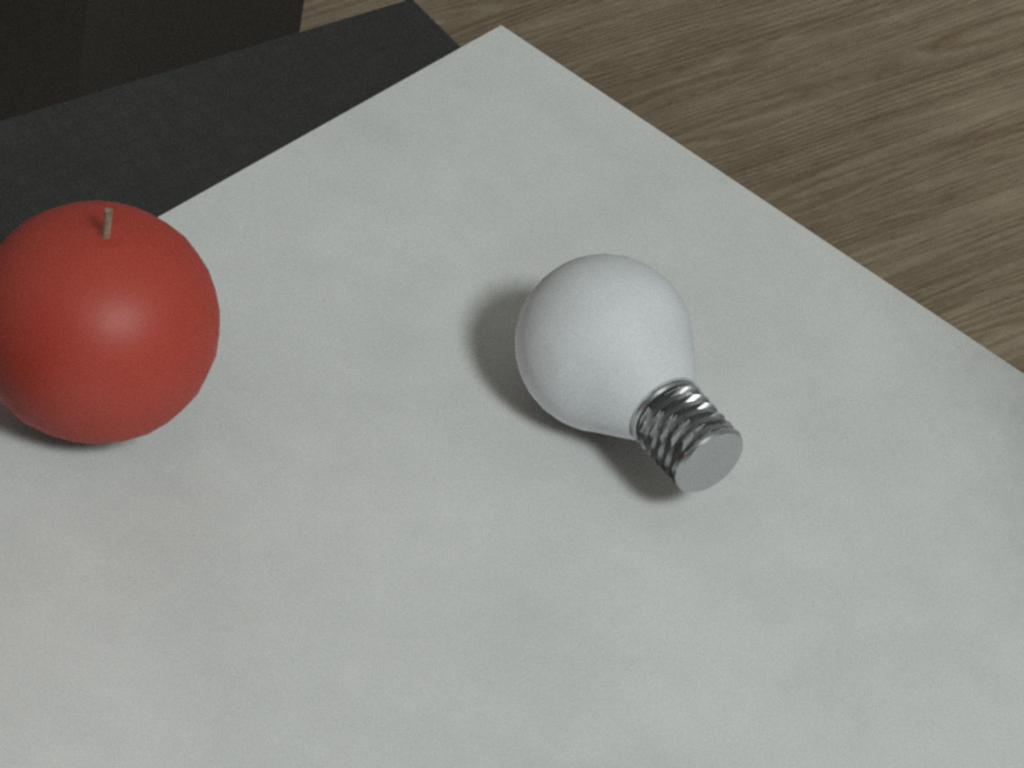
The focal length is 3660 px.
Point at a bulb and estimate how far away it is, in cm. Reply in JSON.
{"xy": [624, 365], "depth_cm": 112.7}
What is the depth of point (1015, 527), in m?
1.17
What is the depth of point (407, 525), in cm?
112.2
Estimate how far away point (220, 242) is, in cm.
120.6
